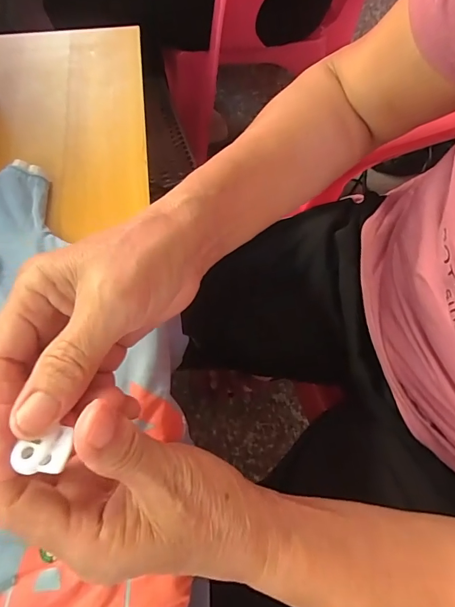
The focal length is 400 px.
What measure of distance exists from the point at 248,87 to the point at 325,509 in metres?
1.087

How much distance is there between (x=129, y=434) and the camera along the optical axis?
173 millimetres

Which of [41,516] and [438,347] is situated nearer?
[41,516]

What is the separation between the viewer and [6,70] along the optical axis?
0.352m

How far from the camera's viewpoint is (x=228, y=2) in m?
0.555

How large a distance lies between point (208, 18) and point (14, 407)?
2.559 feet

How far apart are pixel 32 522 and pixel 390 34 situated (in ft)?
1.085

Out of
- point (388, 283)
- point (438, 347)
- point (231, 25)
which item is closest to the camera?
point (438, 347)

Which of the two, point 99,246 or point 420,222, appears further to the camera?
point 420,222

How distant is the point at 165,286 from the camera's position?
189 mm

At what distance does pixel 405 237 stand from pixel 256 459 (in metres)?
0.540

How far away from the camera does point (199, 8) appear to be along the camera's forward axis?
0.656 metres

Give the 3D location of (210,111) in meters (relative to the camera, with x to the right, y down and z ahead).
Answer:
(-0.040, -0.423, 0.823)

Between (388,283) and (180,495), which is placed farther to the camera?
(388,283)

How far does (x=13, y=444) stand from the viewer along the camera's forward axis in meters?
0.161

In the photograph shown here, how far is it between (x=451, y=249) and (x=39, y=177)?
30.0 cm

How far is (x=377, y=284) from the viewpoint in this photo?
396 millimetres

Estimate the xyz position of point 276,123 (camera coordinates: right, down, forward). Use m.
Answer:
(0.035, -0.132, 0.279)

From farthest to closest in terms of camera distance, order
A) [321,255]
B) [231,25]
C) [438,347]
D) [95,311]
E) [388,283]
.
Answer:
[231,25] > [321,255] > [388,283] > [438,347] > [95,311]

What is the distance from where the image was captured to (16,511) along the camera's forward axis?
16.6cm

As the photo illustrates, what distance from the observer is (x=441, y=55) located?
0.231 m

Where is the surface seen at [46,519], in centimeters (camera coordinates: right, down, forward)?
(-7.5, 8.6, 17.0)

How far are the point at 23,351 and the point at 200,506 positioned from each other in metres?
0.105
